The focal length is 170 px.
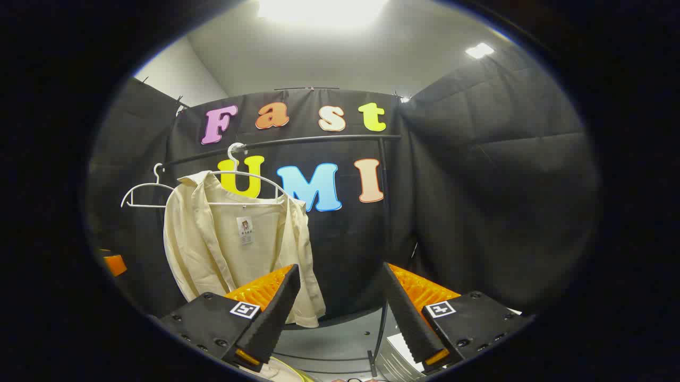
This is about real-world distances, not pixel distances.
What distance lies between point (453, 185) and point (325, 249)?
0.845 meters

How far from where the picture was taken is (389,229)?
109.2 cm

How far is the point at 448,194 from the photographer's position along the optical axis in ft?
2.501

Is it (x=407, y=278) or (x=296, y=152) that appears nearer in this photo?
(x=407, y=278)

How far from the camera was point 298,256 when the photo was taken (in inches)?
20.69

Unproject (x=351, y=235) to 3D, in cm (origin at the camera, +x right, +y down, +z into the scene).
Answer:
(6.7, 29.2, 104.2)

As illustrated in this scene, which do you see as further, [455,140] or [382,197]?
[382,197]

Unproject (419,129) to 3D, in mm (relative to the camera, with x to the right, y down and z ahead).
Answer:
(522, -491, 952)

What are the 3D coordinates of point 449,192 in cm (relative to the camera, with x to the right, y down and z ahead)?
(56.6, -1.4, 75.0)

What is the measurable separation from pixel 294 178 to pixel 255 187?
0.839 ft

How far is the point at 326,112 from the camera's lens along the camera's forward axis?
42.29 inches

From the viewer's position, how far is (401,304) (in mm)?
84

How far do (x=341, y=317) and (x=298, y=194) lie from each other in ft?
4.000

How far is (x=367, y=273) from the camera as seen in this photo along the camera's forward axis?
3.597 feet

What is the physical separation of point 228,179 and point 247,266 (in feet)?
2.455

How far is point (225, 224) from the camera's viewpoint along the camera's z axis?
1.256ft

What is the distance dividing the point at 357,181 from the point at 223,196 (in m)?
0.798

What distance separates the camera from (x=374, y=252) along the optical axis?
1.095m

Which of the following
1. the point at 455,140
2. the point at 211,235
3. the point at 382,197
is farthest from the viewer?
the point at 382,197

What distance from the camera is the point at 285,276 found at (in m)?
0.119

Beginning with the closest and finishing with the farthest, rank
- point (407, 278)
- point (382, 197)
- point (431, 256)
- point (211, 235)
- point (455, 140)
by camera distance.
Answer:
1. point (407, 278)
2. point (211, 235)
3. point (455, 140)
4. point (431, 256)
5. point (382, 197)

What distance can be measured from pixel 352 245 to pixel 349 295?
0.496 meters

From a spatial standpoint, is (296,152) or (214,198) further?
(296,152)
